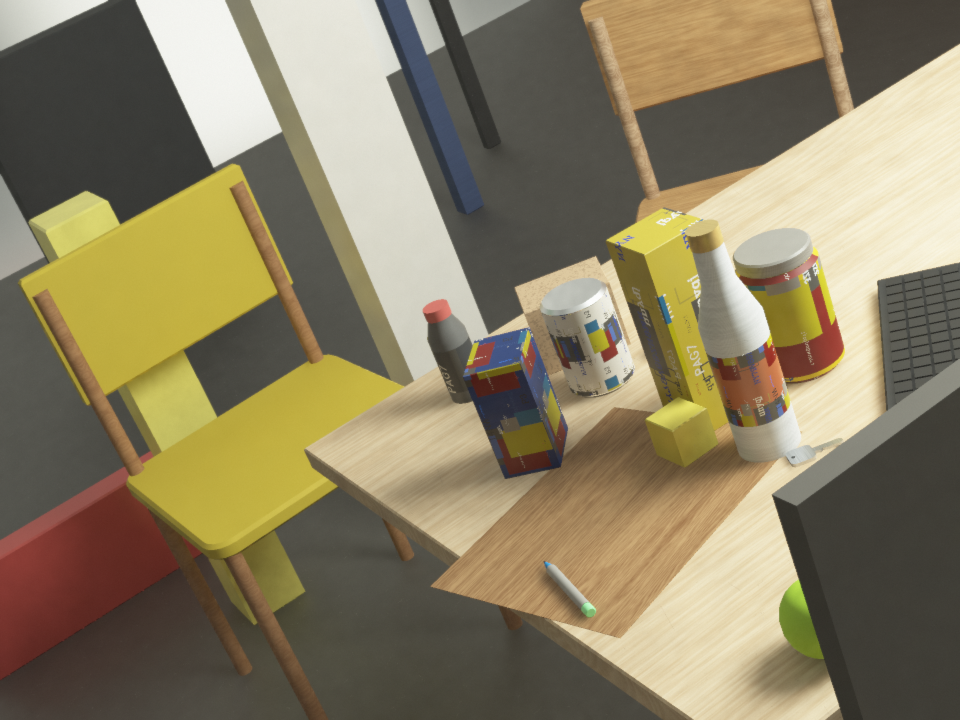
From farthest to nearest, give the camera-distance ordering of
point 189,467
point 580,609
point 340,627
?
point 340,627 → point 189,467 → point 580,609

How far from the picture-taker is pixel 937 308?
1.46 meters

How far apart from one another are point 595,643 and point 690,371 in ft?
1.01

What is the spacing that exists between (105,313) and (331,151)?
1.537ft

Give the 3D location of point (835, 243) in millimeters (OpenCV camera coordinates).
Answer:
(407, -133, 1699)

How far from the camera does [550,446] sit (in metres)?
1.47

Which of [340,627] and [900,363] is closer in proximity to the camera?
[900,363]

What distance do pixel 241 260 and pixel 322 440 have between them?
3.058ft

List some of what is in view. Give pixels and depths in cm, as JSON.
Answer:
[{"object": "bottle", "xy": [741, 353], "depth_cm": 131.5}, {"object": "cube", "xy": [681, 432], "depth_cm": 139.3}]

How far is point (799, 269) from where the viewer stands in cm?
141.0

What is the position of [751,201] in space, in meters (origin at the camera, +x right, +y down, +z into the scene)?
(0.344, -0.201, 1.880)

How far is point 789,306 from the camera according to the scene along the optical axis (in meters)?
1.42

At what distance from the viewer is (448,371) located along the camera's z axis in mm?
1661

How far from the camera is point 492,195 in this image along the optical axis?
14.681 feet

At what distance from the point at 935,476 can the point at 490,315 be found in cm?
292.3

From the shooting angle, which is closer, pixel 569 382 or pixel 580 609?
pixel 580 609

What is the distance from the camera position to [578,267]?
5.530 ft

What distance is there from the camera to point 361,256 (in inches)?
103.08
